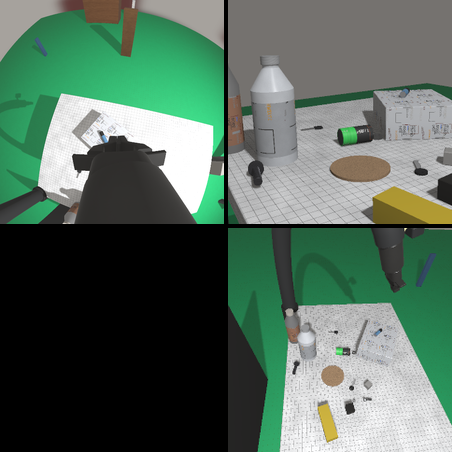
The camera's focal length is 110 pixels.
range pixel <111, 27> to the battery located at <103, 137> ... 2.74 m.
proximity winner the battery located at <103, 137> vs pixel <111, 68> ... The battery located at <103, 137>.
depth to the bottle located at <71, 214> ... 0.26 m.
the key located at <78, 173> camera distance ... 0.42 m.
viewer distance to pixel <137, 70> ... 1.61 m.
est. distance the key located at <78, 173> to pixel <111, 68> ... 1.55 m.
